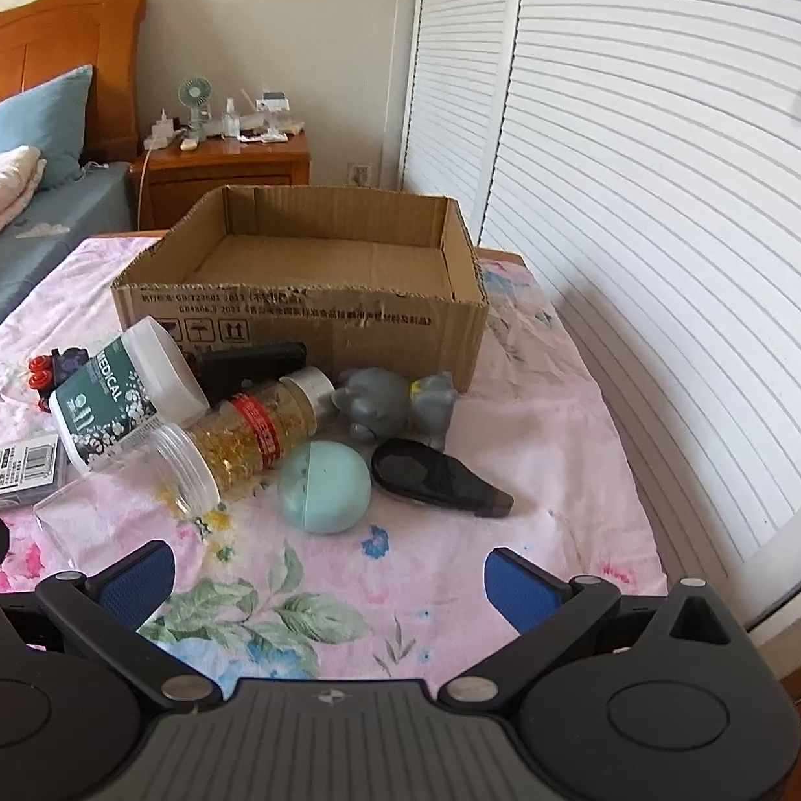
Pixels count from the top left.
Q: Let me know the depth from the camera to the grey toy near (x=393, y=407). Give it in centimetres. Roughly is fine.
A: Close to 28 centimetres.
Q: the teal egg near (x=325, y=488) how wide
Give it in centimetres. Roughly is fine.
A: Best guess: 5 centimetres.
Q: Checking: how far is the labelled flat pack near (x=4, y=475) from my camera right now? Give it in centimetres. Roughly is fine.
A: It's 26 centimetres away.
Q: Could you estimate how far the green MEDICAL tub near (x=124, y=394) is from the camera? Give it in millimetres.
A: Looks like 250 millimetres.
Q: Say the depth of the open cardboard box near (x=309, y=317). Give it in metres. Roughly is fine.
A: I'd estimate 0.30 metres.
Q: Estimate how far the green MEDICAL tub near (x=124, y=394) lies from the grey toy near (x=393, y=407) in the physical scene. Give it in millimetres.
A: ~154 millimetres
